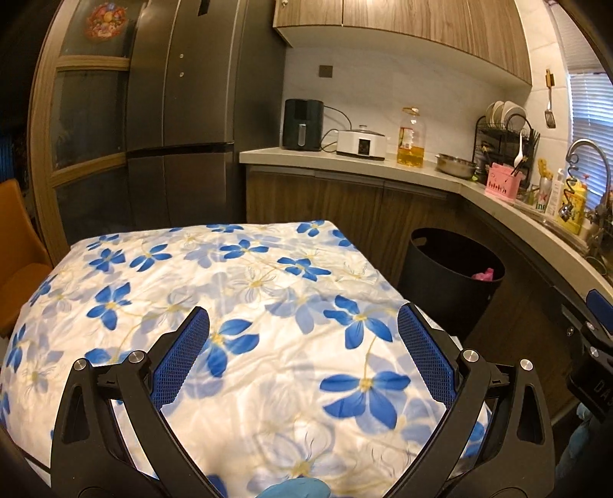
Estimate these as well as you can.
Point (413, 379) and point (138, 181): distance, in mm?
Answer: 1371 mm
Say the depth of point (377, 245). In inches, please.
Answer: 40.0 in
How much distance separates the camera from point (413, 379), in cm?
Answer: 22.6 cm
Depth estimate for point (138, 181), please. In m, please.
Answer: 0.994 m
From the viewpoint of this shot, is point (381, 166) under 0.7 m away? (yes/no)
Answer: no
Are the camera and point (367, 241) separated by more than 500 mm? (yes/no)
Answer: yes
